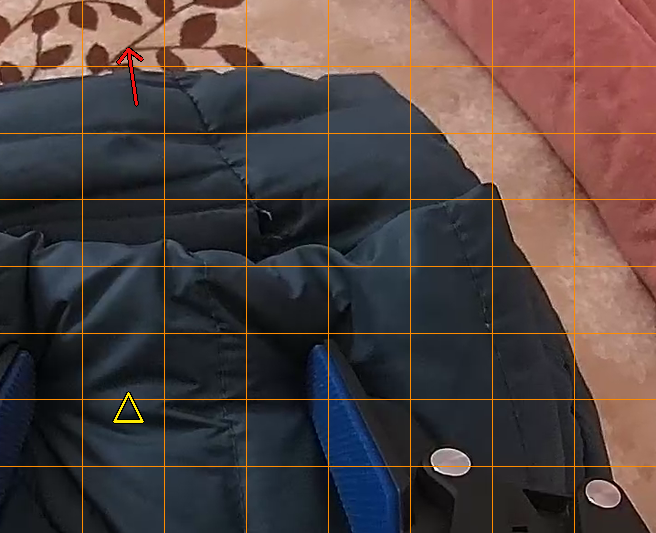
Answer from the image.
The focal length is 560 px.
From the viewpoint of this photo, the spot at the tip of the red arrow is 28 centimeters away.
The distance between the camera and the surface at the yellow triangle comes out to 12 centimeters.
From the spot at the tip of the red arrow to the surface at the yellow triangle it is 23 centimeters.
